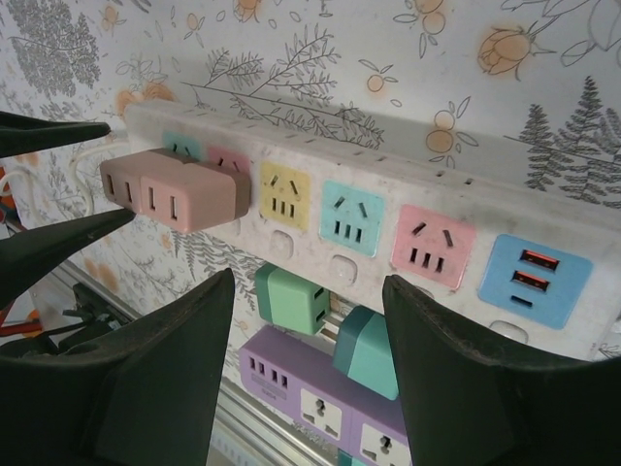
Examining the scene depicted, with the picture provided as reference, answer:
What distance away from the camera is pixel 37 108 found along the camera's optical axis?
0.406 m

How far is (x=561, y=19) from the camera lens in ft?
0.462

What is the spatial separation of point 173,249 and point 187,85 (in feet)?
0.508

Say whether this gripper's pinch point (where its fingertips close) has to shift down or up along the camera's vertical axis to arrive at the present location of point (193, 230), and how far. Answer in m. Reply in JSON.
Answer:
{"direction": "up", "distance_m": 0.020}

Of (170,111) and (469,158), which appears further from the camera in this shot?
(170,111)

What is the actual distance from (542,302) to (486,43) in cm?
10.9

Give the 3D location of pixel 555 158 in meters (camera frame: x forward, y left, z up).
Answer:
(0.158, -0.102, 0.030)

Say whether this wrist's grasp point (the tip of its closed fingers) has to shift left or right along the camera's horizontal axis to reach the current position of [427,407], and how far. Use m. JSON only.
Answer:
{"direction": "right", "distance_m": 0.029}

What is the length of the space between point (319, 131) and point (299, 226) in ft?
0.183

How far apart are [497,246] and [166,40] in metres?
0.246

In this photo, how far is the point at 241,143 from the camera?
214 millimetres

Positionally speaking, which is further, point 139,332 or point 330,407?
point 330,407

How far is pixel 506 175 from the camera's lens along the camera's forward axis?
171 mm

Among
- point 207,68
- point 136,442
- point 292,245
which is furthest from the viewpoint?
point 207,68

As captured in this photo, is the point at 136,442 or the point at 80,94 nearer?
the point at 136,442

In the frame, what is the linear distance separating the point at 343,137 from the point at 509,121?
83 mm

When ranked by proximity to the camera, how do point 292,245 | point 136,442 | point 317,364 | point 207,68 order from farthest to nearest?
point 317,364
point 207,68
point 292,245
point 136,442

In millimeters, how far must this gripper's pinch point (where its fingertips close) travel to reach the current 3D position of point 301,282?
95

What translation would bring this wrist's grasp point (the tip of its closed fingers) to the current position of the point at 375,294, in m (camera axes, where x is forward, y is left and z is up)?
(0.051, -0.035, -0.014)

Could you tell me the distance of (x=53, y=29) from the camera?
0.332m

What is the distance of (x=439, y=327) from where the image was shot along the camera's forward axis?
0.090 metres

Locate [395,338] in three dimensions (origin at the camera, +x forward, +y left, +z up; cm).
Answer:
(12.6, -2.7, -3.5)

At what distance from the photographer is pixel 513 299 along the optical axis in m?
0.159

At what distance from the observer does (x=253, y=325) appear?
329 millimetres

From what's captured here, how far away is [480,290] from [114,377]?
0.149 m

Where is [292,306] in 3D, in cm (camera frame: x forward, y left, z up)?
(24.8, 1.3, -4.9)

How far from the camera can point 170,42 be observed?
0.258m
